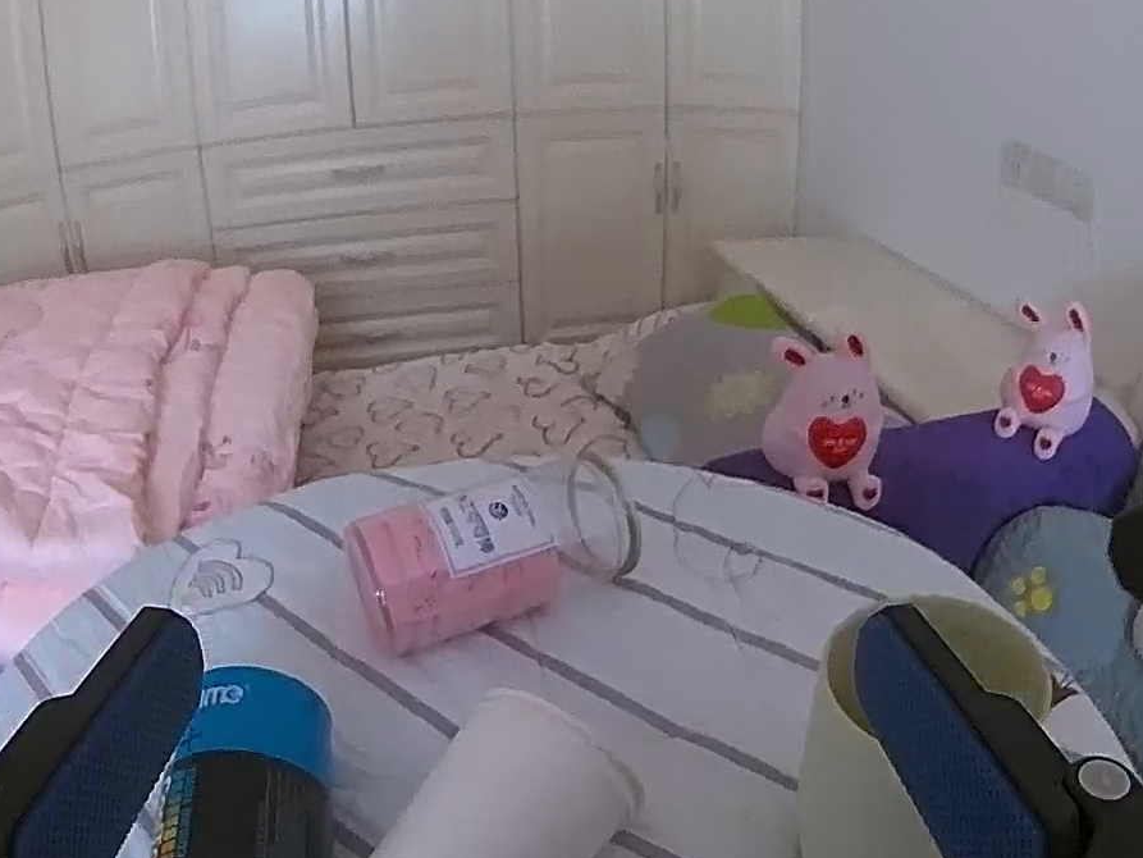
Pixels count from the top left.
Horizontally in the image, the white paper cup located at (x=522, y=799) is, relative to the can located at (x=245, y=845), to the right.
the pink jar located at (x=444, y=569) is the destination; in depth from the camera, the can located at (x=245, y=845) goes farther
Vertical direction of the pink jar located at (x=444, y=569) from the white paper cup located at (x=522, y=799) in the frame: up
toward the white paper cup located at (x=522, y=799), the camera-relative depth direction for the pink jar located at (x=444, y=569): closer
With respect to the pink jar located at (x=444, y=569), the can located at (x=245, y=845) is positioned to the left in the frame.
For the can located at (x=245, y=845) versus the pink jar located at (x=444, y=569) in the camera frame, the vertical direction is down.
